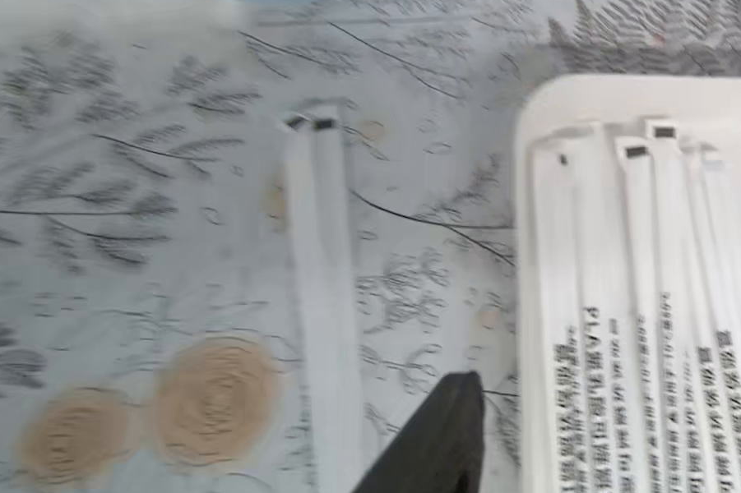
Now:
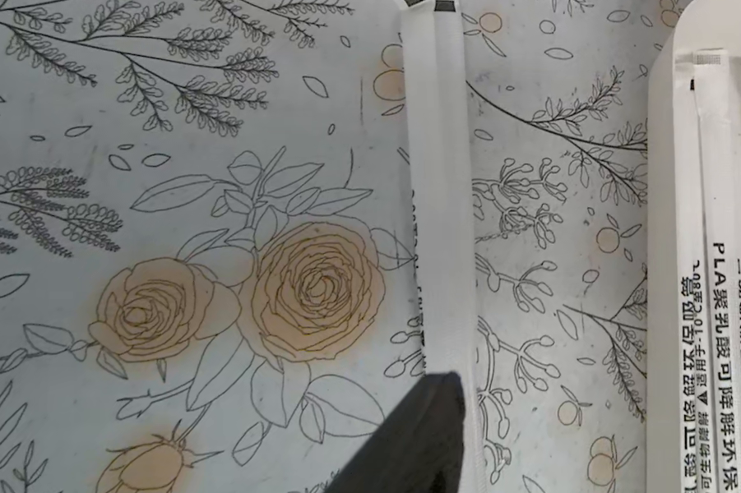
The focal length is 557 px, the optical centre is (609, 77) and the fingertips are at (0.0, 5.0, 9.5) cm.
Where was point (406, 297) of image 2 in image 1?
[297, 395]
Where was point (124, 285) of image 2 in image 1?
[48, 417]
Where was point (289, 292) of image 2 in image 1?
[192, 404]
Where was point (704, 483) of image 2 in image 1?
out of view
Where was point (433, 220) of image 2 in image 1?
[316, 322]
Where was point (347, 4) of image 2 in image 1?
[238, 137]
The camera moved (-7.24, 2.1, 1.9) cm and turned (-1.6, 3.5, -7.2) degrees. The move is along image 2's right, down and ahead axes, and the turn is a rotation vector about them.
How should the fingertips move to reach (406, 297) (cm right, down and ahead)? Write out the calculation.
Match in image 1: (297, 395)
Lens distortion: small
With the camera's turn undone = (297, 395) rotated by (1.6, -3.5, 7.2) degrees = (218, 342)
Parallax in x = 218 - 406 = -188 px
Pixels from centre = 218 - 609 = -391 px
Depth = (focal length * move right - pixels from centre * move ahead) / parallax = (557 * (-7.24) - (-391) * 1.9) / (-188) = (-4032.68 - (-742.9)) / (-188) = -3289.78 / (-188) = 17.5 cm
Right of the camera ≈ -6.4 cm
Down from the camera ≈ 6.5 cm
From the fingertips = (right, down, depth) - fingertips = (-6.4, 6.5, 17.5) - (0.0, 5.0, 9.5) = (-6.4, 1.5, 8.0) cm
Between the fingers? no
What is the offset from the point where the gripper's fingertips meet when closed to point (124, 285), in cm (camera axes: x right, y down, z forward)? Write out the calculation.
Match in image 1: (48, 417)
Lens distortion: small
With the camera's turn undone = (48, 417) rotated by (1.6, -3.5, 7.2) degrees = (-56, 340)
Parallax in x = -56 - 124 = -180 px
Pixels from centre = -56 - 609 = -665 px
Depth = (focal length * move right - pixels from centre * move ahead) / parallax = (557 * (-7.24) - (-665) * 1.9) / (-180) = (-4032.68 - (-1263.5)) / (-180) = -2769.18 / (-180) = 15.4 cm
Right of the camera ≈ -13.5 cm
Down from the camera ≈ 5.4 cm
From the fingertips = (right, down, depth) - fingertips = (-13.5, 5.4, 15.4) - (0.0, 5.0, 9.5) = (-13.5, 0.4, 5.9) cm
Between the fingers? no
